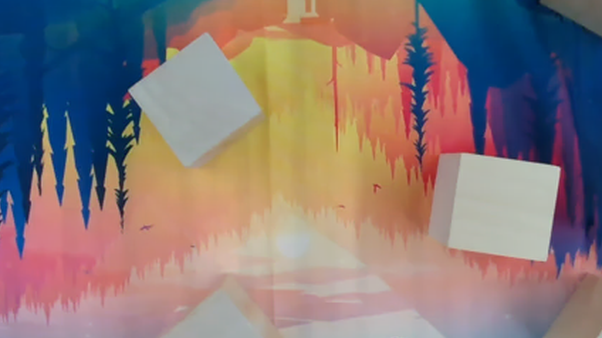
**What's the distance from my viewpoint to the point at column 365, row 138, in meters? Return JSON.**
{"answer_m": 0.449}

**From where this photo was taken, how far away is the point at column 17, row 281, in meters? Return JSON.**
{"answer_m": 0.445}

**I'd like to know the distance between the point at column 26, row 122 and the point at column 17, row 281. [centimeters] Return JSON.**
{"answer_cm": 11.0}

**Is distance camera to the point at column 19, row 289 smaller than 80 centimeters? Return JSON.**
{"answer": true}

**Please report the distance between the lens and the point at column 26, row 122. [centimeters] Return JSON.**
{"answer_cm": 44.6}

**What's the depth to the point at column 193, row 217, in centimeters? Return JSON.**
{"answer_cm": 44.7}

